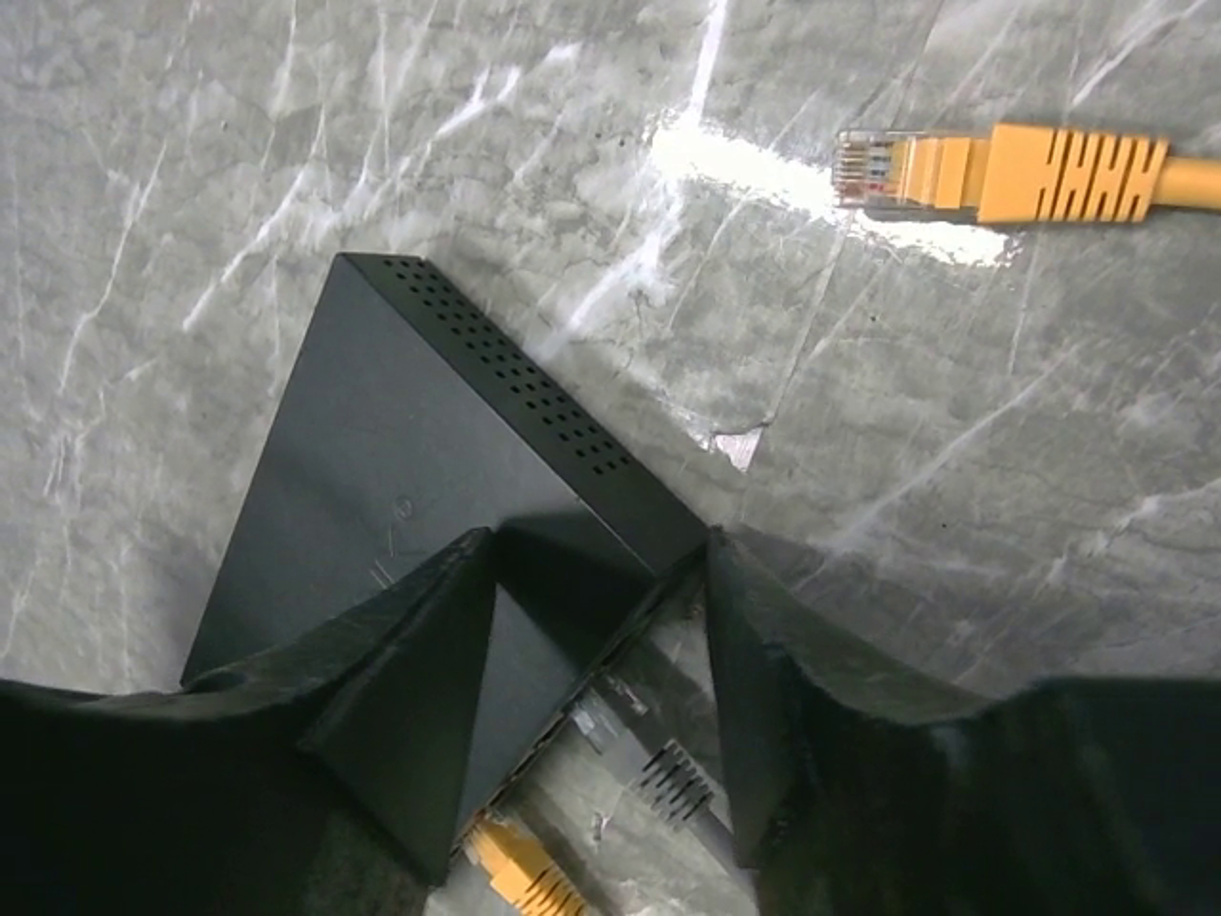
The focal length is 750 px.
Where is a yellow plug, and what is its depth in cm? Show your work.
Position in the image: (1027, 172)
Edges: (1027, 126), (1027, 220)
Size in the image = 220 - 126 = 94 px
Real size ≈ 1.3 cm
Distance from the camera = focal length × real size / size in the image = 750 × 1.3 / 94 = 10.4 cm
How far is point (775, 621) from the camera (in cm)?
9.6
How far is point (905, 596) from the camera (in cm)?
13.4
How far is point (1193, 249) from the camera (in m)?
0.104
